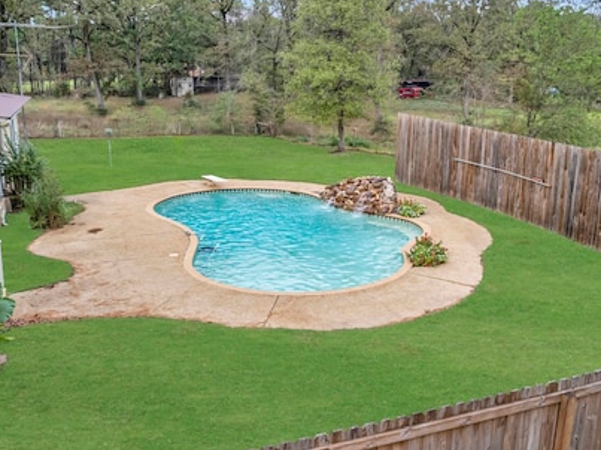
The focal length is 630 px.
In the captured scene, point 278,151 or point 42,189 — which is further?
point 278,151

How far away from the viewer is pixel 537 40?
19.7 m

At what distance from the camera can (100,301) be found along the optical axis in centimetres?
1000

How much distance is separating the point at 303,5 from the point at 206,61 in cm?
1580

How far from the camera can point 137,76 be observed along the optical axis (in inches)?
1570

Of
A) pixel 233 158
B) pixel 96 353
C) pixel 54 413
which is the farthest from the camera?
pixel 233 158

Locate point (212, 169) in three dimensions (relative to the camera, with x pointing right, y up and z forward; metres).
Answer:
(-3.12, 1.99, 22.49)

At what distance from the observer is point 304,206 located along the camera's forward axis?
1773 cm

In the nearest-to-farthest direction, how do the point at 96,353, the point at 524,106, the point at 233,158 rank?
the point at 96,353 → the point at 524,106 → the point at 233,158

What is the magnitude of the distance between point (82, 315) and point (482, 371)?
575 centimetres

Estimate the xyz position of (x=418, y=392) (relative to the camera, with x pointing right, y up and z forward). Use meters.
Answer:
(1.32, -1.88, 7.05)

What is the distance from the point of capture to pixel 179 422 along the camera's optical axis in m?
6.44

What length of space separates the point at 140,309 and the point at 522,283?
636cm

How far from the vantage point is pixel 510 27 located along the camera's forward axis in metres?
30.4

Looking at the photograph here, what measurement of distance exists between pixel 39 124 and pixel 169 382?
81.6ft

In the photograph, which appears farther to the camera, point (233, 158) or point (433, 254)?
point (233, 158)

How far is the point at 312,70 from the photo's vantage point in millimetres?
24405

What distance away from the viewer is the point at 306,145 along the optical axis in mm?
27407

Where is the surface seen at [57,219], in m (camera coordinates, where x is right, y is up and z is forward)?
(-5.47, 0.12, 14.35)

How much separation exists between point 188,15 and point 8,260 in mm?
34117

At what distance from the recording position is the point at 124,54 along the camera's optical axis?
4203 centimetres

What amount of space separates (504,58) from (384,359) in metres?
18.9
